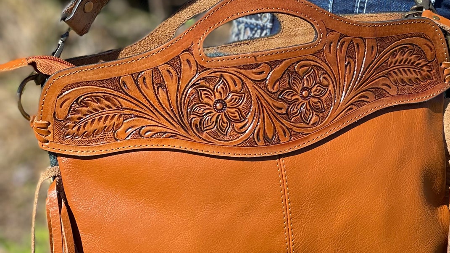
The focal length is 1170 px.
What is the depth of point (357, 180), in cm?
80.6
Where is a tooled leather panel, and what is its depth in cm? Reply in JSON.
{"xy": [241, 94], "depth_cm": 78.5}
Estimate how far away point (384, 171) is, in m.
0.813
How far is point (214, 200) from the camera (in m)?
0.772
